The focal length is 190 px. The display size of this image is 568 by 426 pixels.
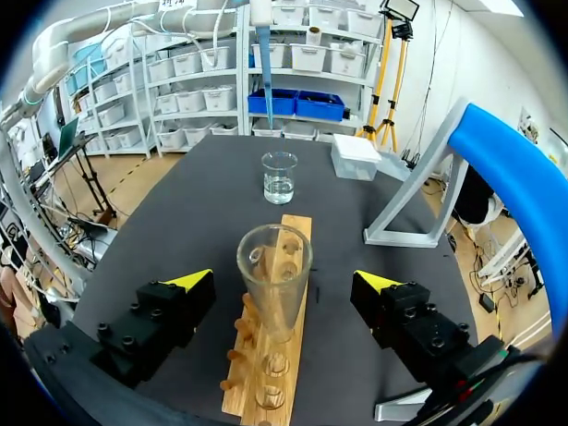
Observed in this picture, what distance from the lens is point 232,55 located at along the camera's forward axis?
1.345m

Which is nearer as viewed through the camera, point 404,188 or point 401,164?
point 404,188

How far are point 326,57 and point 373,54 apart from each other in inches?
21.18

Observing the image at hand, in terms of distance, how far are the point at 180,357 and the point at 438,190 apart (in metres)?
2.640

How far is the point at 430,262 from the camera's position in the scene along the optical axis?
27.4cm

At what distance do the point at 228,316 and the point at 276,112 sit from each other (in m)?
1.656

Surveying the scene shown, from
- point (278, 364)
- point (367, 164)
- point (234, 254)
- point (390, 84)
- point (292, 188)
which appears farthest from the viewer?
point (390, 84)

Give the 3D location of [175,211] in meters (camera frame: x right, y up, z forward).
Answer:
(-0.218, 0.002, 0.348)

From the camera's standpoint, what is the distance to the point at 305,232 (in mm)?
216

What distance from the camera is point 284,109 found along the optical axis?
1499 millimetres

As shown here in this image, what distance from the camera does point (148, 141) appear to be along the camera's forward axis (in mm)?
2004

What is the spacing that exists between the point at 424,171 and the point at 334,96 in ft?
6.517

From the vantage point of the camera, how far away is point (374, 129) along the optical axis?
1426 millimetres

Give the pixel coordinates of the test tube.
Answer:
(273,276)

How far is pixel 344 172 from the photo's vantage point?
1.453 ft

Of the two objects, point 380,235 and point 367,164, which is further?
point 367,164

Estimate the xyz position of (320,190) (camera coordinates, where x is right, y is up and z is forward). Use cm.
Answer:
(7.7, 4.8, 41.3)

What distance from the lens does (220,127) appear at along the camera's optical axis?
1802mm
